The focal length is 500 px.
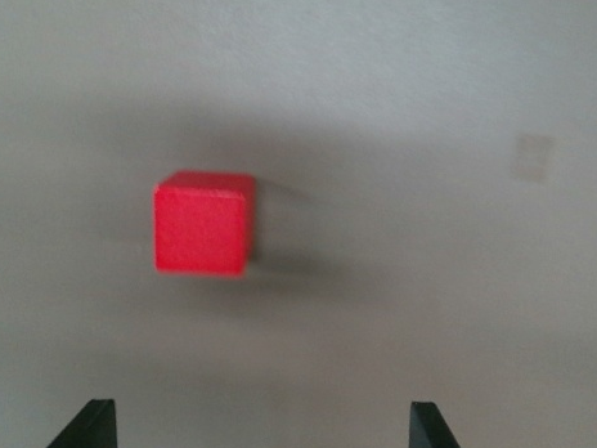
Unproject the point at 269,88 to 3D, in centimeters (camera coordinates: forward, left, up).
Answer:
(29.6, 1.7, 8.1)

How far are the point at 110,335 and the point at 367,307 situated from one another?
0.177 meters

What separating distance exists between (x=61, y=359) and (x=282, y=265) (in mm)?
171

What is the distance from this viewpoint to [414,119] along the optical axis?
0.984 feet

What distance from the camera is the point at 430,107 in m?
0.298

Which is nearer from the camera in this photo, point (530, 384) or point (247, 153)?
point (247, 153)

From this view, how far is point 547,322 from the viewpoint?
1.098 feet

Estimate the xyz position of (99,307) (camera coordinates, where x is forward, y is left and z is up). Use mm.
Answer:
(335, 134, -56)

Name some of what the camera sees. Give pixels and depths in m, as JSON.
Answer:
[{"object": "red cube", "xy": [202, 225], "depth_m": 0.268}]

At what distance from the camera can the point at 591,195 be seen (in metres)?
0.311

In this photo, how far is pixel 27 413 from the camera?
35.7 centimetres

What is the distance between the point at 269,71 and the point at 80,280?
0.604 feet

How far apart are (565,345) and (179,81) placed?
30.7cm

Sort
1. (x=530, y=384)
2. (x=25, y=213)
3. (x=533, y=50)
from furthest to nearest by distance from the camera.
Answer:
(x=530, y=384) > (x=25, y=213) > (x=533, y=50)

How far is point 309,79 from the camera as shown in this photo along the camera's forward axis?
11.59 inches

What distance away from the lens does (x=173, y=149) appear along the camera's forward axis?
0.307m

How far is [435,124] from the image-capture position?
0.986ft
